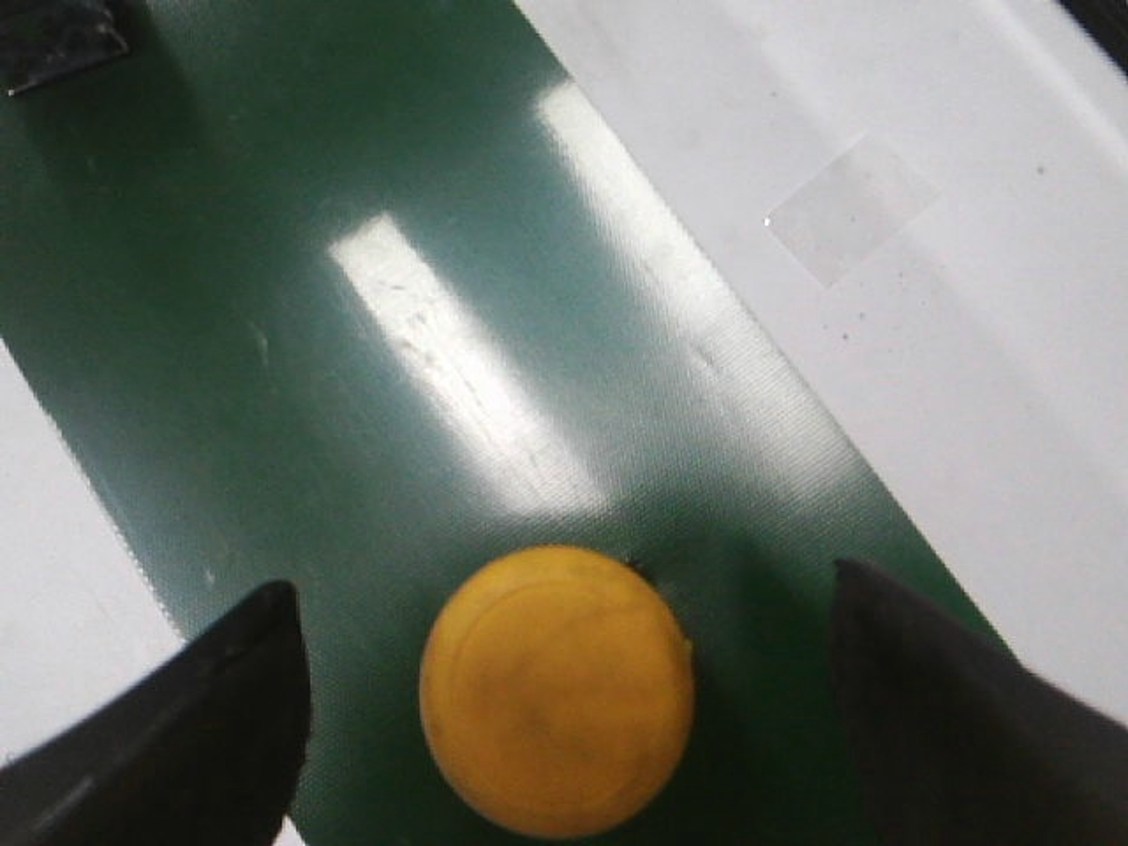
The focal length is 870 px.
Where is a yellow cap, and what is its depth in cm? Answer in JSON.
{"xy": [554, 690], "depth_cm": 13.3}
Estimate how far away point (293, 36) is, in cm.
21.9
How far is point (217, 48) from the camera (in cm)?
21.9
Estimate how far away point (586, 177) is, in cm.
20.8
